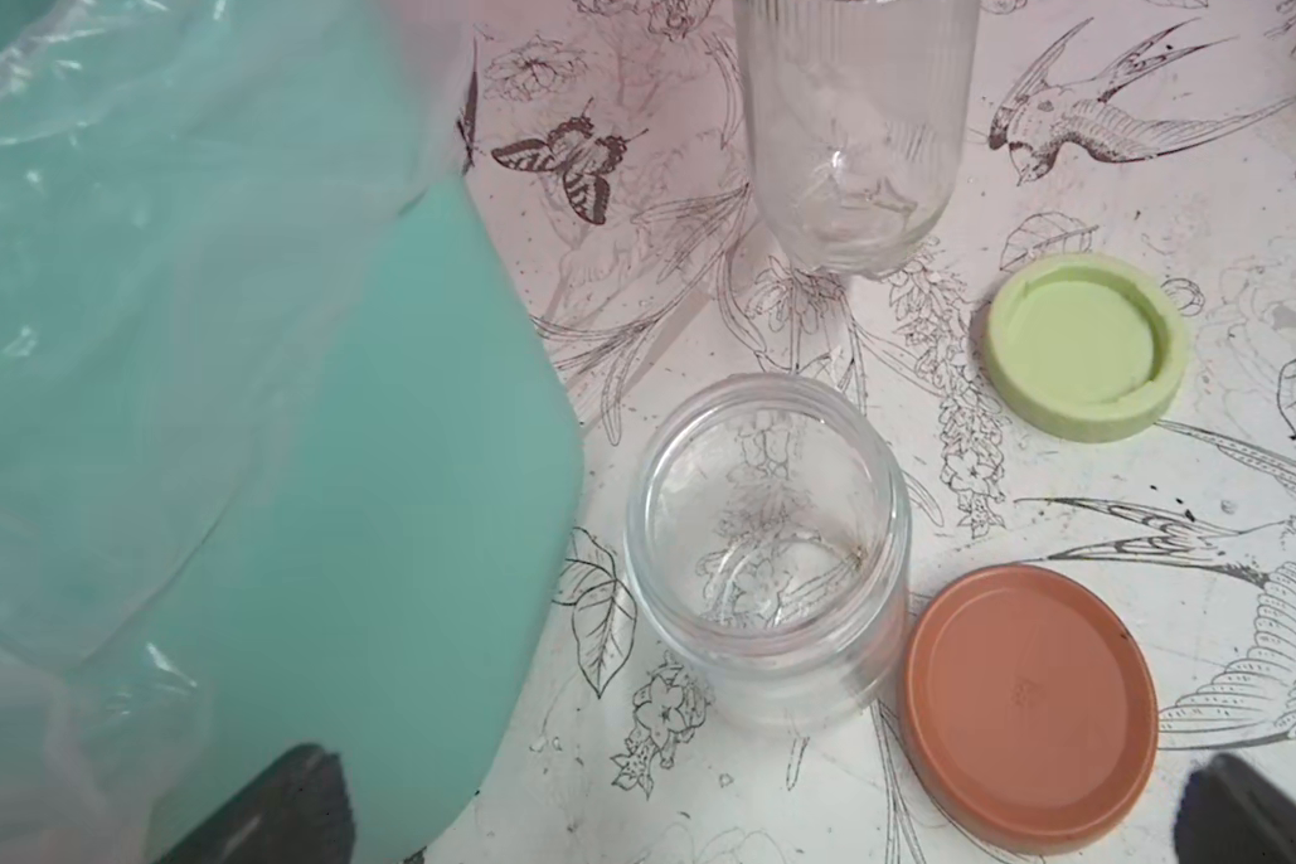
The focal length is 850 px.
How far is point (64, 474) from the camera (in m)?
0.117
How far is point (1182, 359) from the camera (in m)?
0.340
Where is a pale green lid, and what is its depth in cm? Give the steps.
Pixel: (1087, 341)
Edges: (988, 315), (1180, 379)
Span in pixels = sqrt((1180 - 988)^2 + (379 - 315)^2) = 202 px
True span: about 7.9 cm
Distance = focal length * true span / span in pixels = 850 * 7.9 / 202 = 33.2 cm
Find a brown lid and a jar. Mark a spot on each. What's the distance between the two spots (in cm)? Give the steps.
Brown lid: at (1028, 693), depth: about 28.0 cm
Jar: at (860, 5), depth: about 25.7 cm
Offset across the image: about 21.3 cm
Depth offset = 28.0 - 25.7 = 2.3 cm
Straight-line distance = sqrt(offset across the image^2 + depth offset^2) = sqrt(21.3^2 + 2.3^2) = 21.4 cm
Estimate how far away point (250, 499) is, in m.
0.157
